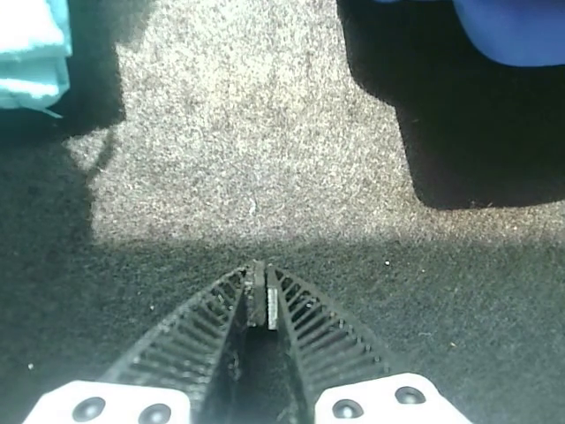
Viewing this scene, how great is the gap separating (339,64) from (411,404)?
116mm

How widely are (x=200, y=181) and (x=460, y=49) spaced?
0.11 m

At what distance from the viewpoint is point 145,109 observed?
14.2 cm

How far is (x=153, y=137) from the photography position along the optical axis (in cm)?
14.2

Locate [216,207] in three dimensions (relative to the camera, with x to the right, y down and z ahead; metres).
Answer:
(-0.022, 0.000, 0.142)

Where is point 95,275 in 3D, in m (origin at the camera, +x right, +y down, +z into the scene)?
(-0.058, 0.022, 0.129)

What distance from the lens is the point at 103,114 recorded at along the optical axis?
0.462 feet

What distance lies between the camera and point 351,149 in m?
0.15

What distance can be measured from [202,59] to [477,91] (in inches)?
4.02

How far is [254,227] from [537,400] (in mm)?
117

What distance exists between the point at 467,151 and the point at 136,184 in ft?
0.40

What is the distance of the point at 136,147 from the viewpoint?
0.14m

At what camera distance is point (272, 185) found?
143mm

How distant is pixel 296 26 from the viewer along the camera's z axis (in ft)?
0.49

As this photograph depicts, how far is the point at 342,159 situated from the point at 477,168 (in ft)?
0.16

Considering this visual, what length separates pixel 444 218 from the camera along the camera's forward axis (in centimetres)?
14.7

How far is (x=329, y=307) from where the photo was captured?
10.6 cm

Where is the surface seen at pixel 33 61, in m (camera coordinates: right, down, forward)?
(-0.075, -0.045, 0.124)
